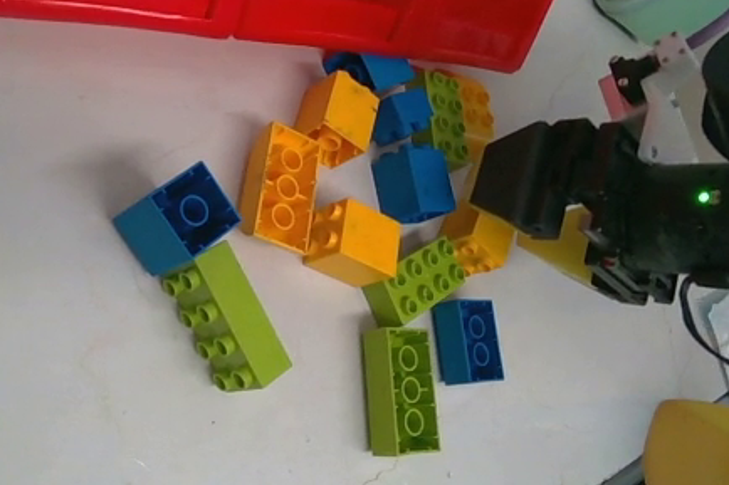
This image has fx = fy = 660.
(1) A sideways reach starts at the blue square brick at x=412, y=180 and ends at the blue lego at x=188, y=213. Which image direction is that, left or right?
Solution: left
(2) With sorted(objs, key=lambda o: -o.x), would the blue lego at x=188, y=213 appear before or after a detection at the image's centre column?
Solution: after
